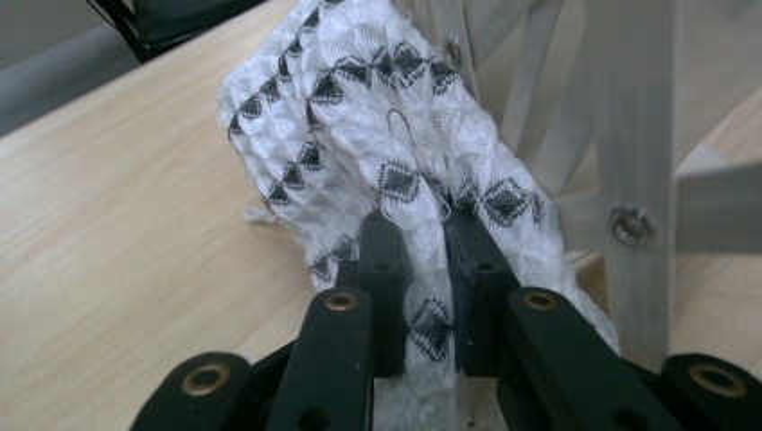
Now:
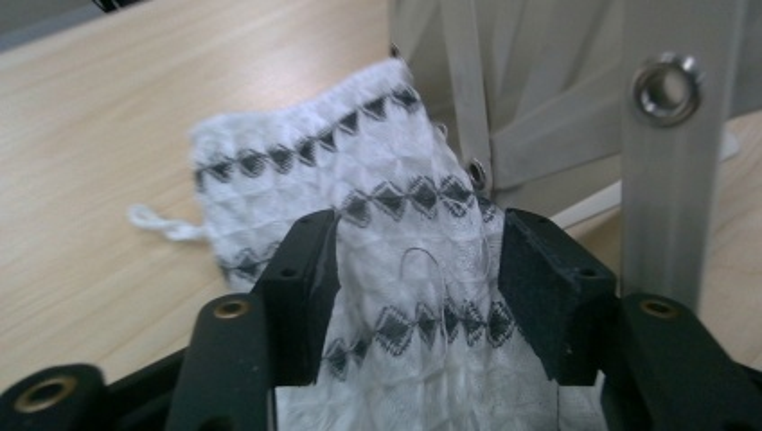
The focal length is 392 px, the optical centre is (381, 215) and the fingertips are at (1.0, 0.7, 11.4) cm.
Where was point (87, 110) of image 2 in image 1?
[135, 164]
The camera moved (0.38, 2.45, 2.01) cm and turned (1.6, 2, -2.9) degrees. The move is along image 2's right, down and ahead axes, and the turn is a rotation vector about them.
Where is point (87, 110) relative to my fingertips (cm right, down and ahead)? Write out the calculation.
In image 1: (135, 164)
Lens distortion: small
With the camera's turn undone = (135, 164) rotated by (-1.6, -2, 2.9) degrees = (119, 161)
Parallax in y = 161 - 110 = 51 px
Pixels from centre = 161 - 215 = -54 px
Depth = (focal length * move down - pixels from centre * move ahead) / parallax = (392 * 2.45 - (-54) * 2.01) / 51 = (960.4 - (-108.54)) / 51 = 1068.94 / 51 = 21.0 cm
Right of the camera: about -16.0 cm
Down from the camera: about -5.7 cm
Offset = (right, down, depth) - fingertips = (-16.0, -5.7, 21.0) - (1.0, 0.7, 11.4) = (-17.0, -6.4, 9.6) cm
Between the fingers? no
